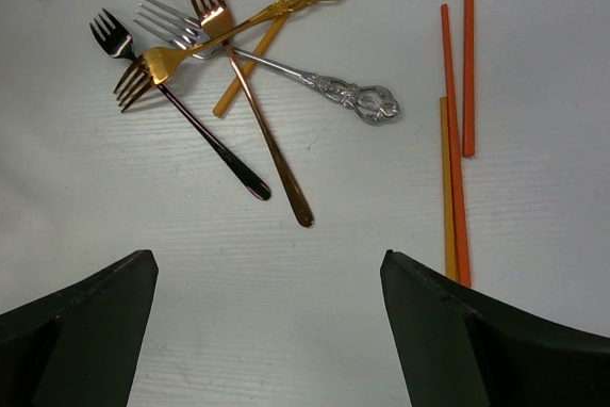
> In pixel coordinates where y counts downward from the top row, which of the silver fork at column 374, row 104 or the dark fork at column 112, row 35 has the larger y value?
[A] the dark fork
[B] the silver fork
[B] the silver fork
> After a horizontal flip of the picture, would the gold fork at column 152, row 69 sit further to the right or left than the silver fork at column 374, row 104?
[A] left
[B] right
[B] right
> In photo terms, if a rope tied to the dark fork at column 112, row 35 is pulled leftwards, does the dark fork at column 112, row 35 move away from the centre or toward the centre?
[A] away from the centre
[B] toward the centre
[A] away from the centre
> If the gripper moved left, as seen from its wrist camera, would that carry it toward the gold fork at column 152, row 69?
[A] yes
[B] no
[A] yes
